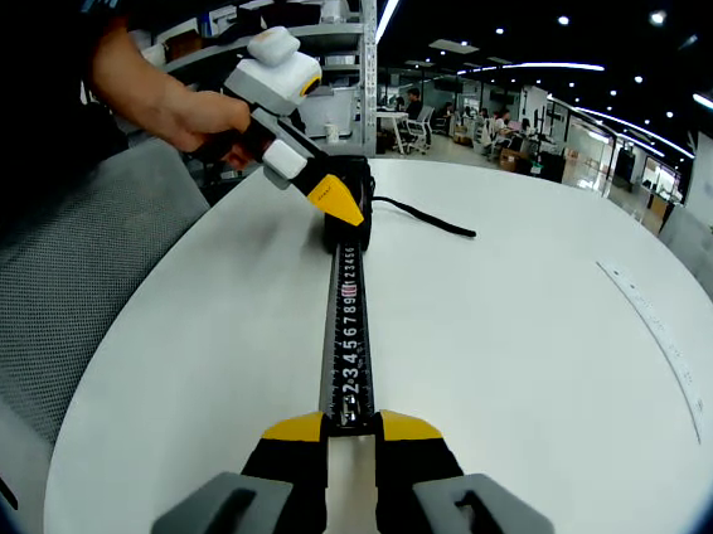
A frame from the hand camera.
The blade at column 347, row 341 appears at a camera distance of 6.0 in.
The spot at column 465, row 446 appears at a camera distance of 4.3 in.
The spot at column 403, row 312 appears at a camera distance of 7.6 in.
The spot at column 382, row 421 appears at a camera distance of 3.5 in.
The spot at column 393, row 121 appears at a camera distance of 142.2 in.
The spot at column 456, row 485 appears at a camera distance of 1.9 in.
